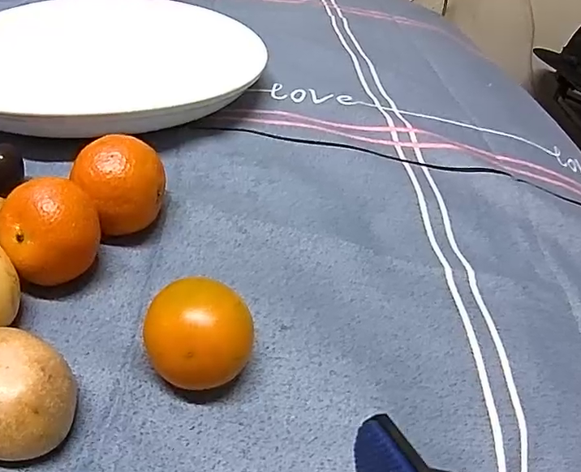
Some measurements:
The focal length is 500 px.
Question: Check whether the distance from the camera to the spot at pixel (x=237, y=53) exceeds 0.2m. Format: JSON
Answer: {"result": true}

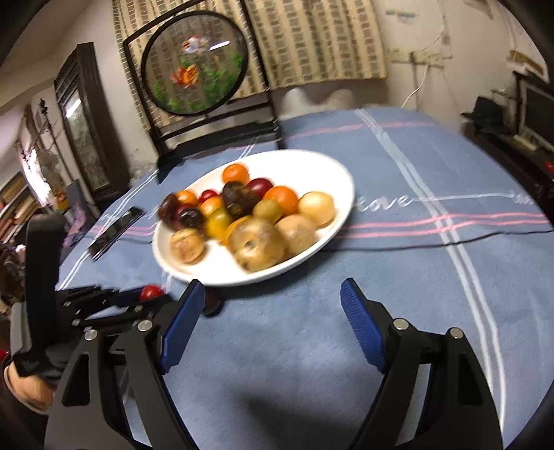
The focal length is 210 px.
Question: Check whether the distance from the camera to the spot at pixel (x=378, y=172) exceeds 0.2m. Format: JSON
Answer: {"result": true}

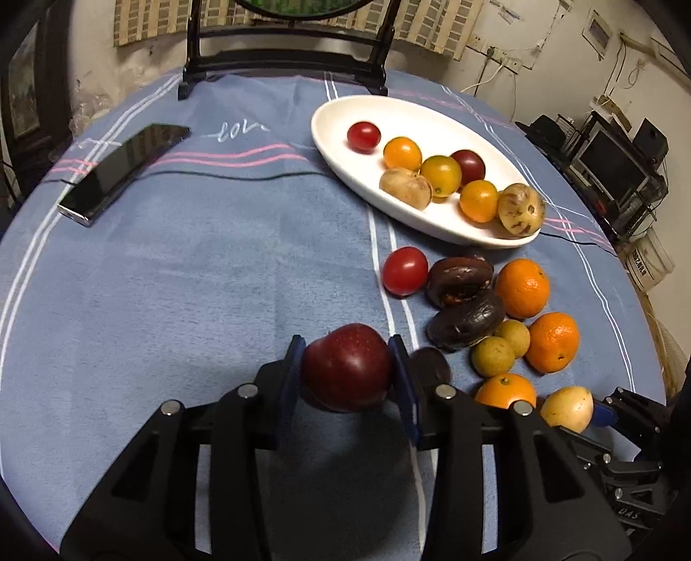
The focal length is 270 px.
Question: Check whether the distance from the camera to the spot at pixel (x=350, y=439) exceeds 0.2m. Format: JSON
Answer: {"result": false}

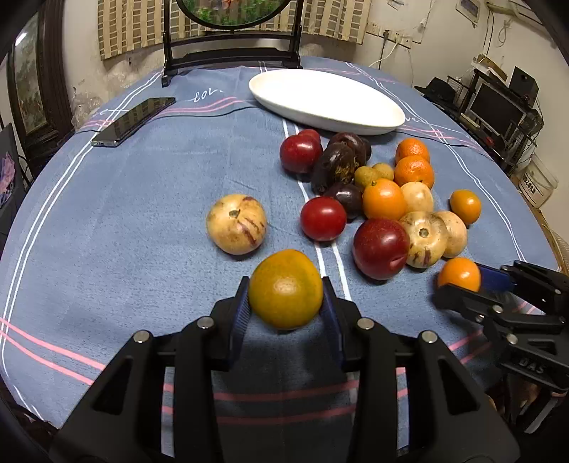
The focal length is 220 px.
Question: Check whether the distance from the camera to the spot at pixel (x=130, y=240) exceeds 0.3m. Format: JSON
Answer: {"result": false}

